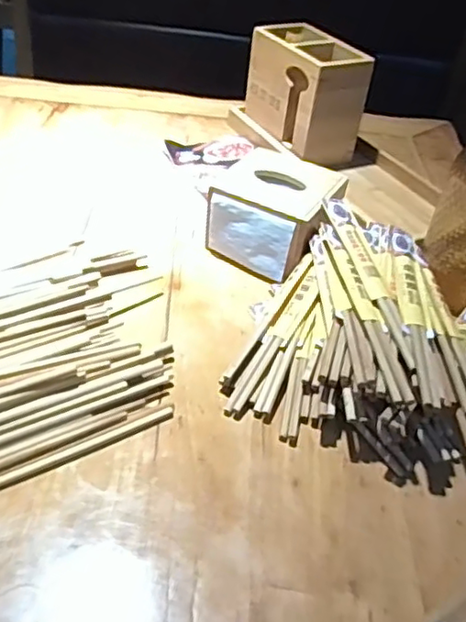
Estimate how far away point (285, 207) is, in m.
0.702
